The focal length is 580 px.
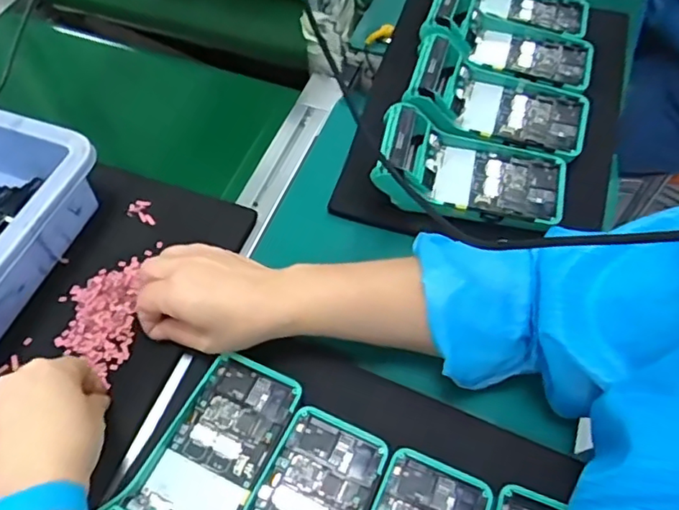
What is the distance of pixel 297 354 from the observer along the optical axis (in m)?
0.450

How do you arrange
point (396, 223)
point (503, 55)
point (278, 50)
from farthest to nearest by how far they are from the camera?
1. point (278, 50)
2. point (503, 55)
3. point (396, 223)

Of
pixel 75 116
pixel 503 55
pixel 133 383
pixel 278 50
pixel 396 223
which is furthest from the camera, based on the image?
pixel 75 116

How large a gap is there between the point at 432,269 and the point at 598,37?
1.113 feet

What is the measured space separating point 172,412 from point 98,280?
0.141 metres

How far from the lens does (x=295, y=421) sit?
41.7cm

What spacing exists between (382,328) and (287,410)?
0.092 meters

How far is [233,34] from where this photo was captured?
2.296 ft

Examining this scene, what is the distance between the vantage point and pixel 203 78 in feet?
2.145

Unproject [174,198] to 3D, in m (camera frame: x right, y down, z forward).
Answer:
(-0.156, -0.053, 0.544)

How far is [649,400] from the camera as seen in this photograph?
30.9 cm

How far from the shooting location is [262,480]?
39.9cm

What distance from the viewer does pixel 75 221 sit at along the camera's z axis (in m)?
0.509

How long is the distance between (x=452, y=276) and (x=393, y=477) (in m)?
0.144

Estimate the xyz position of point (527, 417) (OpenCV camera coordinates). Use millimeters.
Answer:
(141, 122, 431)

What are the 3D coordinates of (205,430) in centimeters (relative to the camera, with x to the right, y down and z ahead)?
(-9.7, 12.7, 41.8)

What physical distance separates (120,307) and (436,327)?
26.3cm

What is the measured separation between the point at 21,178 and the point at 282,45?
1.061 feet

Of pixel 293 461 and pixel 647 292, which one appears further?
pixel 293 461

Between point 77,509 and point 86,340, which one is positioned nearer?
point 77,509

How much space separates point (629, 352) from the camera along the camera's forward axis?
13.29 inches

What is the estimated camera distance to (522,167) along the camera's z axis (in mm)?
521

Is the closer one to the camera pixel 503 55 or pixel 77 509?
pixel 77 509
